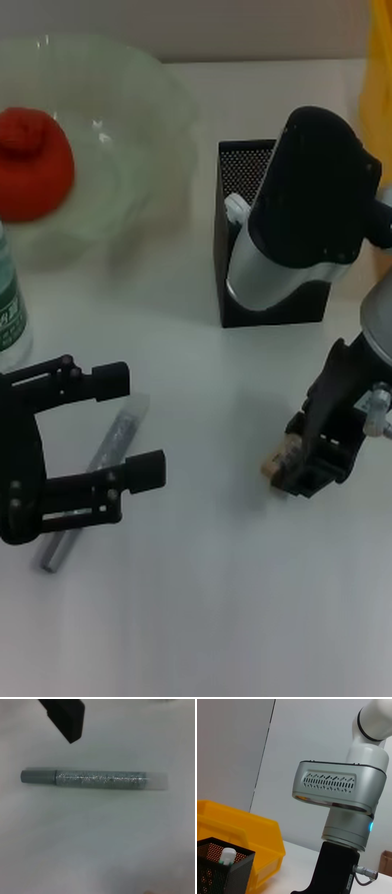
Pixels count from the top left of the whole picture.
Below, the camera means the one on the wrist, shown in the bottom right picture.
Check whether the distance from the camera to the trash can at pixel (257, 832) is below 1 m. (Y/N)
Y
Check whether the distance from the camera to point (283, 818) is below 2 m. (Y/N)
Y
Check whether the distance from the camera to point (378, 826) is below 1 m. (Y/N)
N
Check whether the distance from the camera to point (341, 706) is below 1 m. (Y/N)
Y
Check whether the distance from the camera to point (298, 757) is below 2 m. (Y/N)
Y
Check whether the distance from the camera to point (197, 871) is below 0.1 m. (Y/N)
N
